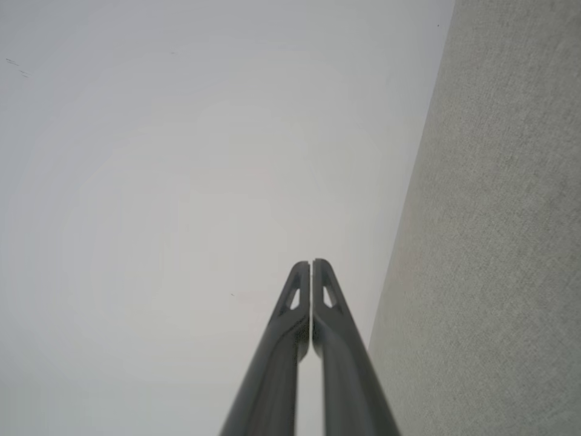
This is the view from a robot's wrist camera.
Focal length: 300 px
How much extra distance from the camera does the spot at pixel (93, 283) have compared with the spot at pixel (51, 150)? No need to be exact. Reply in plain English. My estimate is 11 centimetres.
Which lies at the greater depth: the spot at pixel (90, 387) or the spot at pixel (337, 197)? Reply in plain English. The spot at pixel (90, 387) is the farther one.
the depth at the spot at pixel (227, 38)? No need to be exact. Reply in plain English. It's roughly 45 centimetres from the lens.
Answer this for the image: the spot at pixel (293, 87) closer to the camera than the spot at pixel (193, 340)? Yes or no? yes
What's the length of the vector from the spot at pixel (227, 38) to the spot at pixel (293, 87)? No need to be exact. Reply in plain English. They're about 12 centimetres apart.
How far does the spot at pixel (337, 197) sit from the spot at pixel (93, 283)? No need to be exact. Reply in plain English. Estimated: 51 centimetres.
